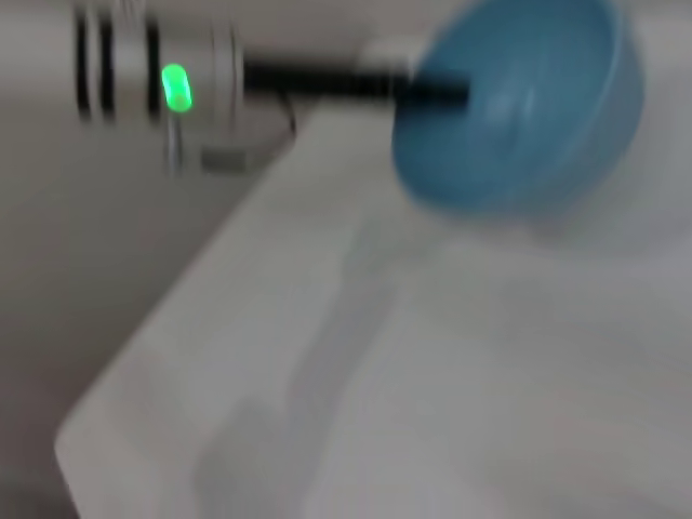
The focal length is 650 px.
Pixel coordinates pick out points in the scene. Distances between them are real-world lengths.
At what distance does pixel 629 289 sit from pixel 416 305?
0.14 m

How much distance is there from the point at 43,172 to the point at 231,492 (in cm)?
45.5

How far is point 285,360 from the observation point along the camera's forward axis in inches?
20.07

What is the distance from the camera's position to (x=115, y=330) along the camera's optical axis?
915mm

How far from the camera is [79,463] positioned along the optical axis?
1.997 feet

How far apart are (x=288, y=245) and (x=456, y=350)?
25.2 cm

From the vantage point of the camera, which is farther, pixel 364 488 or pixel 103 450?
pixel 103 450

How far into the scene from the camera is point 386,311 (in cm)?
47.0

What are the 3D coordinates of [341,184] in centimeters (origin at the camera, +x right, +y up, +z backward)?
(-1.2, 7.3, -62.0)

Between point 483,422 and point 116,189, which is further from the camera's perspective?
point 116,189

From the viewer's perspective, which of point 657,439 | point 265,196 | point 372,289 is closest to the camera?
point 657,439

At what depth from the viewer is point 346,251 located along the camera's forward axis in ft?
1.79

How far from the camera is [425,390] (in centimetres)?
40.2

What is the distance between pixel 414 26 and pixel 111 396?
1.556 feet

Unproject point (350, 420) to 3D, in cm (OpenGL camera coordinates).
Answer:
(-0.2, -10.4, -42.7)

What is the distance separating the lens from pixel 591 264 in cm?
38.3

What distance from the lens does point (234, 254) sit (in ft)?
2.20
